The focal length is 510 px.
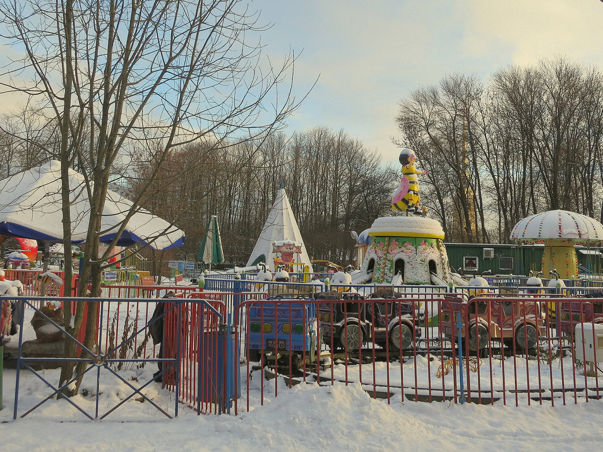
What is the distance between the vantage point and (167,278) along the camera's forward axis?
28449mm

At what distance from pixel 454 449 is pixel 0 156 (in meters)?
7.73

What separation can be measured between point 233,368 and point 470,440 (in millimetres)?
2538

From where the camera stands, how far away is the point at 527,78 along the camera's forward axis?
35353 mm

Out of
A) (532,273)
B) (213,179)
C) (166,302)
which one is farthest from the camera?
(532,273)

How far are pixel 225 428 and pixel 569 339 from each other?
7.56 meters

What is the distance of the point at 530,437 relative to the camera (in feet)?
16.1

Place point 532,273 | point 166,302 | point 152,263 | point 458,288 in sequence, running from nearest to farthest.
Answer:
point 166,302 < point 458,288 < point 532,273 < point 152,263

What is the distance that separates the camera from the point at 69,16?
18.6 ft

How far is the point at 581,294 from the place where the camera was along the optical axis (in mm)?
11852

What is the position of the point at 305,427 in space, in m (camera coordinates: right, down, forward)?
(0.04, 1.89, 4.82)

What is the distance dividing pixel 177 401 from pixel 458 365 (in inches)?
167

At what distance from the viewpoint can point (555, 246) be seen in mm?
22649

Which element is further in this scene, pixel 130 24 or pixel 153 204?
pixel 153 204

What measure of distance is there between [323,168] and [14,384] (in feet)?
139

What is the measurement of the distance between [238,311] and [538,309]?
586 cm

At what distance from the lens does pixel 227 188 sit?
8082 millimetres

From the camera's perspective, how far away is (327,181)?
4786 centimetres

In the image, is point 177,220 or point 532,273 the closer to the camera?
point 177,220

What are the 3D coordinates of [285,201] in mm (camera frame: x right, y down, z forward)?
(-893, -1420, 29230)

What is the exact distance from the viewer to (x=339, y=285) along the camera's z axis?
9323 mm

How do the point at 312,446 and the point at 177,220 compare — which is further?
the point at 177,220

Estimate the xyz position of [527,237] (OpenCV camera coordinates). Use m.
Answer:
(10.21, 0.53, 22.91)
